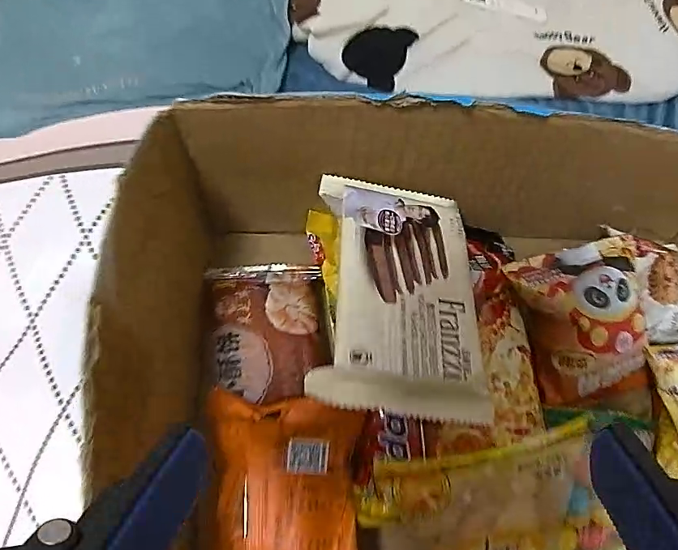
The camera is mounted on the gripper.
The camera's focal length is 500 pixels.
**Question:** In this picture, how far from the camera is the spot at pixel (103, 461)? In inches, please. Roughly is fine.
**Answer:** Close to 6 in.

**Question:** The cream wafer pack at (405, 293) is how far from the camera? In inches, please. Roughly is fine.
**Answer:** About 8 in.

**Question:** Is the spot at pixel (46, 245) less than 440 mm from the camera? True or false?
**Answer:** true

